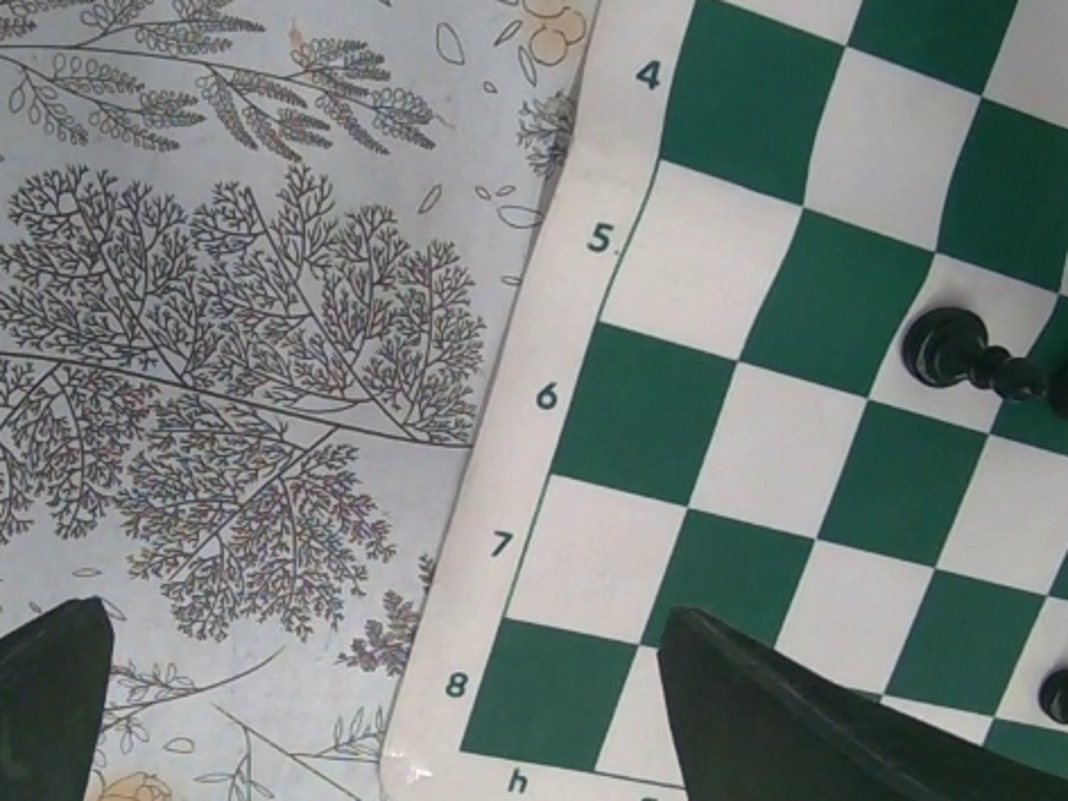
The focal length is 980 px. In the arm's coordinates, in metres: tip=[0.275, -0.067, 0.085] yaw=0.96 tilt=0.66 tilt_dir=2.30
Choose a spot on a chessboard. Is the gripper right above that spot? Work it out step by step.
Chessboard: at (901, 130)
Where the gripper would land: (333, 503)
Error right in the picture ~ 0.132 m
Error up in the picture ~ 0.085 m
Picture right, in the arm's axes = (cos(yaw), sin(yaw)) = (cos(0.96), sin(0.96)) = (0.574, 0.819)
Picture up, in the arm's axes = (-sin(yaw), cos(yaw)) = (-0.819, 0.574)
Move = error right * picture right + error up * picture up = 0.132 * (0.574, 0.819) + 0.085 * (-0.819, 0.574) = (0.006, 0.157) m
Goal = tip + move = (0.275, -0.067) + (0.006, 0.157) = (0.281, 0.090) m
Distance to move = sqrt(0.006**2 + 0.157**2) = 0.157 m
Lined up (within 0.02 m)? 0.157 >= 0.02, so no
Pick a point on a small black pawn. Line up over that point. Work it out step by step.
Small black pawn: at (946, 349)
Where the gripper would land: (333, 503)
Error right in the picture ~ 0.145 m
Error up in the picture ~ 0.035 m
Picture right, in the arm's axes = (cos(yaw), sin(yaw)) = (cos(0.96), sin(0.96)) = (0.574, 0.819)
Picture up, in the arm's axes = (-sin(yaw), cos(yaw)) = (-0.819, 0.574)
Move = error right * picture right + error up * picture up = 0.145 * (0.574, 0.819) + 0.035 * (-0.819, 0.574) = (0.055, 0.139) m
Goal = tip + move = (0.275, -0.067) + (0.055, 0.139) = (0.330, 0.072) m
Distance to move = sqrt(0.055**2 + 0.139**2) = 0.149 m
Lined up already (within 0.02 m)? 0.149 >= 0.02, so no
